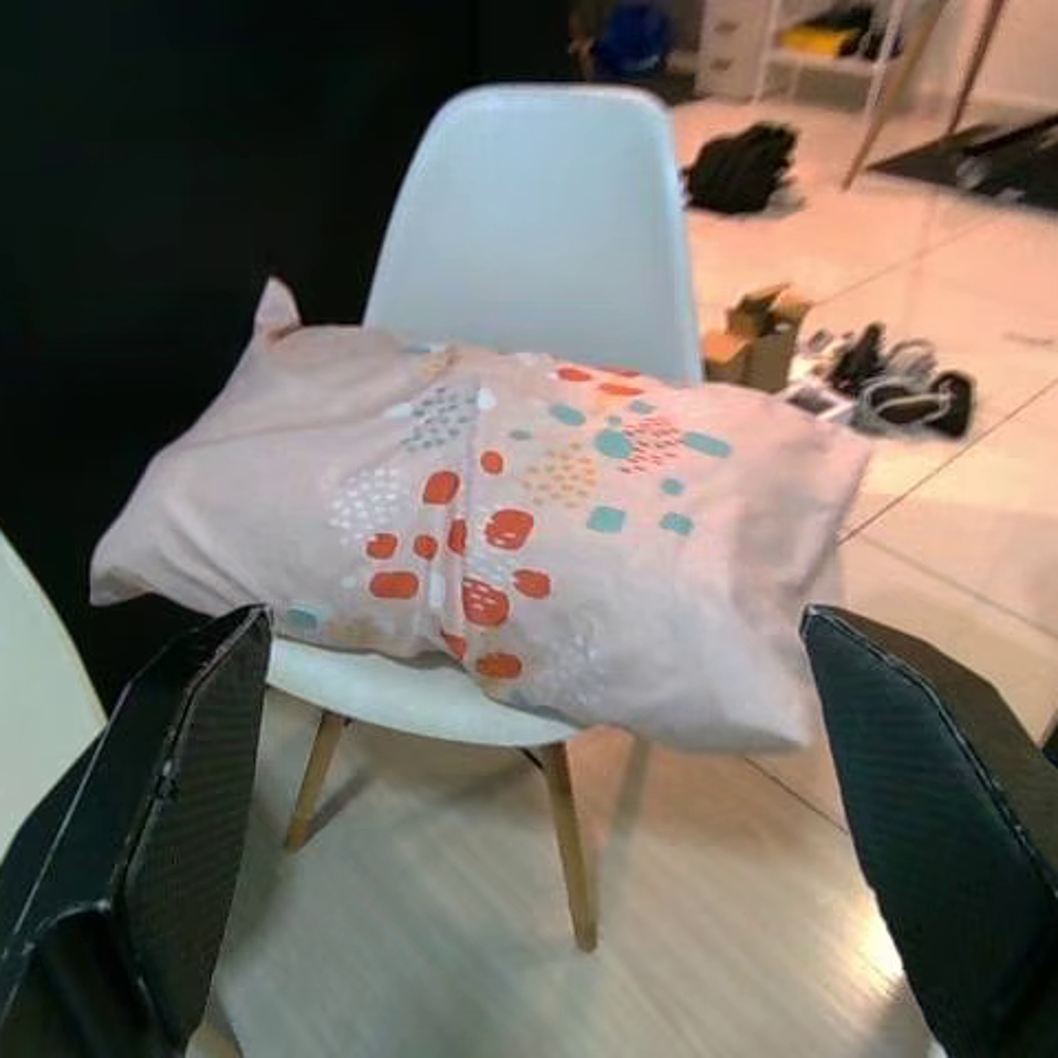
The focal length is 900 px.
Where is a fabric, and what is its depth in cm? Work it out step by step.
Location: (611, 538)
Edges: (182, 438), (807, 591)
Span in the image = √((807 - 182)² + (591 - 438)²) = 643 px
Actual span ≈ 49.9 cm
Distance = focal length · actual span / span in the image = 900 · 49.9 / 643 = 69.8 cm
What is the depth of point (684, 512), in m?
0.646
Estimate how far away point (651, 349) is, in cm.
85.7
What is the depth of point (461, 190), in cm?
90.9
